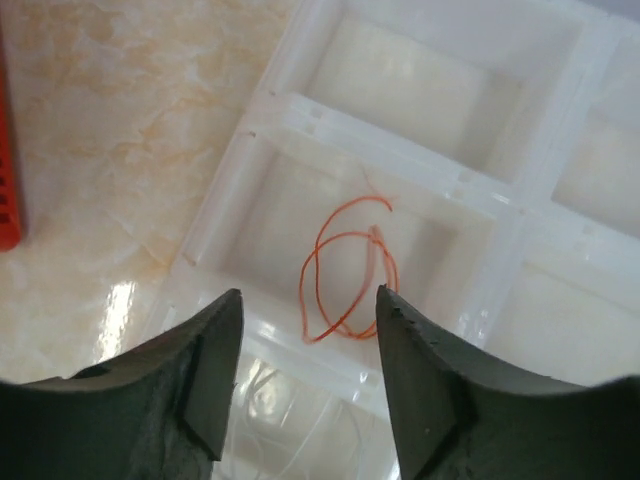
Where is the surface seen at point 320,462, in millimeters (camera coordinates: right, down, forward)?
(1, 160, 283)

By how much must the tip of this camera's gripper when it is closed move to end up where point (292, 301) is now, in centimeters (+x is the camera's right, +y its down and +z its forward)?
(-1.6, 2.3, 14.1)

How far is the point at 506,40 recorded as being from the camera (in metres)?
0.252

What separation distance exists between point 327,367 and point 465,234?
0.122 m

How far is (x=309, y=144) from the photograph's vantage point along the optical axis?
0.763 ft

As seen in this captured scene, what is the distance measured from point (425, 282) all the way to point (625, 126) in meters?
0.178

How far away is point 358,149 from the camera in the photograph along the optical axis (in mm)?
216

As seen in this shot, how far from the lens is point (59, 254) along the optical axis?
0.304m

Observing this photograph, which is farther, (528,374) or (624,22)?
(624,22)

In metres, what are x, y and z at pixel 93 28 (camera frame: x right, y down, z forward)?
(-0.182, -0.172, 0.311)

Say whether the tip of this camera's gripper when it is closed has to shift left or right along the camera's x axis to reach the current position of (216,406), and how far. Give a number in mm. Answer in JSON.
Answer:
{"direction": "left", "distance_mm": 25}

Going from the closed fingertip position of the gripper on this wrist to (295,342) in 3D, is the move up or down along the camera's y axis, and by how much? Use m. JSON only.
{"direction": "down", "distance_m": 0.034}

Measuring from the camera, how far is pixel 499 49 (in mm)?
261

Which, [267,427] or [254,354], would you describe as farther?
[267,427]

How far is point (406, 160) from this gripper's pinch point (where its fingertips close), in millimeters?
105

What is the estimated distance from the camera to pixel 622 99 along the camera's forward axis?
251 millimetres

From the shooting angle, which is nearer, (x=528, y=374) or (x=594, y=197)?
(x=528, y=374)

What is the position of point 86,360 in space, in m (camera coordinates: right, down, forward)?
(-0.180, 0.090, 0.299)

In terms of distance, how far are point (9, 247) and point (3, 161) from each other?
0.213 feet

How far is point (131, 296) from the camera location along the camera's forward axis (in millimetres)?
299

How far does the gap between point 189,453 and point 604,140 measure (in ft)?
1.070

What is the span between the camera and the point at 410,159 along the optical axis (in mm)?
214

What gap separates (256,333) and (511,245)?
14.6 centimetres

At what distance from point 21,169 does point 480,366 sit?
1.194ft

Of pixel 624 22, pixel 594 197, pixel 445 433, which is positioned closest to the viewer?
pixel 445 433

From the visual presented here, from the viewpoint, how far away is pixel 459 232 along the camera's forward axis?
263mm

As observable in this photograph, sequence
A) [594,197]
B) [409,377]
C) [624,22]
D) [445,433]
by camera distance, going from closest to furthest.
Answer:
[445,433] → [409,377] → [624,22] → [594,197]
